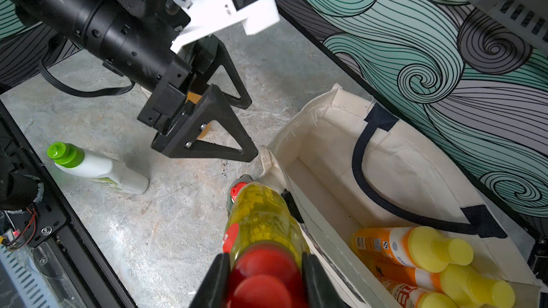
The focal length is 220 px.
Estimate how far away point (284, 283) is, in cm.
7.0
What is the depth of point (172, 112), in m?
0.174
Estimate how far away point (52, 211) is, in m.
0.430
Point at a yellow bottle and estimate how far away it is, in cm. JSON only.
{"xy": [416, 247], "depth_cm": 29.8}
